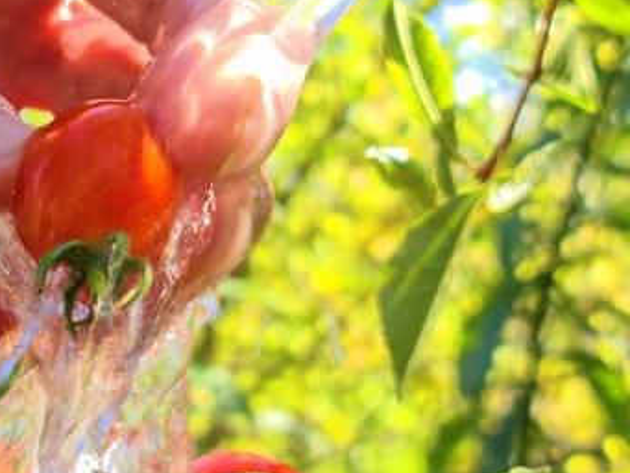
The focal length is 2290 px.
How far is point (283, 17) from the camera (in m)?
0.373
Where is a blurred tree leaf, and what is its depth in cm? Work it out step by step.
Position in the image: (420, 278)
Edges: (396, 385), (455, 196)
Span in pixels = sqrt((455 - 396)^2 + (385 - 196)^2) = 198 px
Physical span: about 4.1 cm
Depth = focal length * physical span / span in pixels = 2290 * 4.1 / 198 = 47.4 cm
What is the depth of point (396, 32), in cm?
48.3
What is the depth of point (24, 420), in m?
0.420
